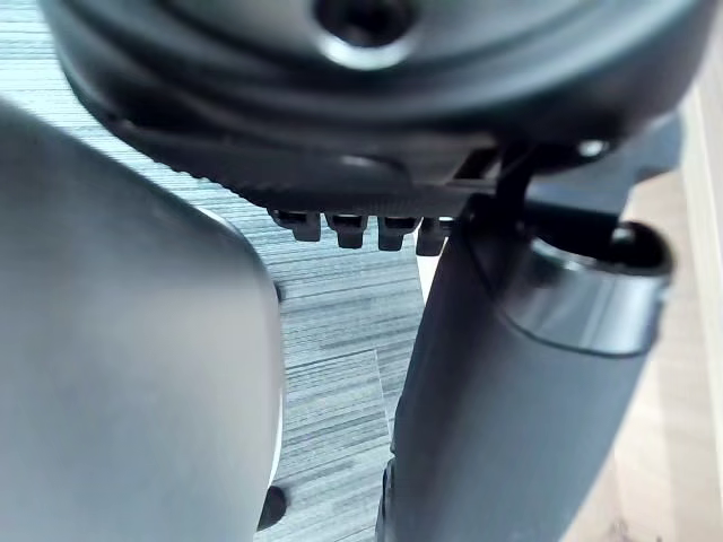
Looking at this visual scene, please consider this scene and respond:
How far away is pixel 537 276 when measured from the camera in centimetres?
4.1

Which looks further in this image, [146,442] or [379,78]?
[146,442]

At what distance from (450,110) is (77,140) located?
3.80 inches

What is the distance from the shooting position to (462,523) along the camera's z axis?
0.06m

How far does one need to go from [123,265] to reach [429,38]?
81 millimetres

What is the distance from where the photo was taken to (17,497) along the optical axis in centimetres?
5.3

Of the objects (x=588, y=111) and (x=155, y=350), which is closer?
(x=588, y=111)

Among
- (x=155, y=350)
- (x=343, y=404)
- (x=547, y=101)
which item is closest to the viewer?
(x=547, y=101)

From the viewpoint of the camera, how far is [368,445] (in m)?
0.62

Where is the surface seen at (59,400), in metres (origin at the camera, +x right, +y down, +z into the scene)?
(-0.058, 0.021, 0.061)

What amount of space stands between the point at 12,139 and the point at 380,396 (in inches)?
24.31

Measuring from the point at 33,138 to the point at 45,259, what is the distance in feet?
0.10

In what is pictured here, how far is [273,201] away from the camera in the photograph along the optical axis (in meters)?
0.07

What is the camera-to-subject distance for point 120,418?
7.0cm

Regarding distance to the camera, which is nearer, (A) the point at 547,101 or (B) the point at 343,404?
(A) the point at 547,101

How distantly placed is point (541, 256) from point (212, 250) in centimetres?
9.6

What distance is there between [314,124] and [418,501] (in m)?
0.07

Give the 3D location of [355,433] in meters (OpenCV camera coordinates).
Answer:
(-0.037, 0.265, 0.615)

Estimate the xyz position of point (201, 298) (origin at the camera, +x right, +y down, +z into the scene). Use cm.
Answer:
(-4.9, 0.3, 9.5)

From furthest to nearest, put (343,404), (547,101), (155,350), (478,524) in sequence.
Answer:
(343,404) > (155,350) > (478,524) > (547,101)

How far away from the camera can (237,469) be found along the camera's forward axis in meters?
0.10

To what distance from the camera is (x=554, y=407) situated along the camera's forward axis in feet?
0.14

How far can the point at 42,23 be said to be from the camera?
470 mm
